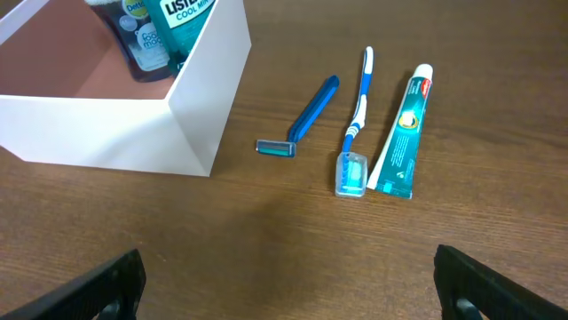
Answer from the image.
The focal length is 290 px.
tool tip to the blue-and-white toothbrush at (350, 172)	150 mm.
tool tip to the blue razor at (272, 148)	171 mm.
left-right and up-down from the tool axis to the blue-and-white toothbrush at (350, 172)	Right: 54 mm and down: 35 mm.
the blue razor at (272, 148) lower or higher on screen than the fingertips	Higher.
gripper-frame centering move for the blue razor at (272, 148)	Left: 9 mm and down: 28 mm.
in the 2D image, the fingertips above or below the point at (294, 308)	Above.
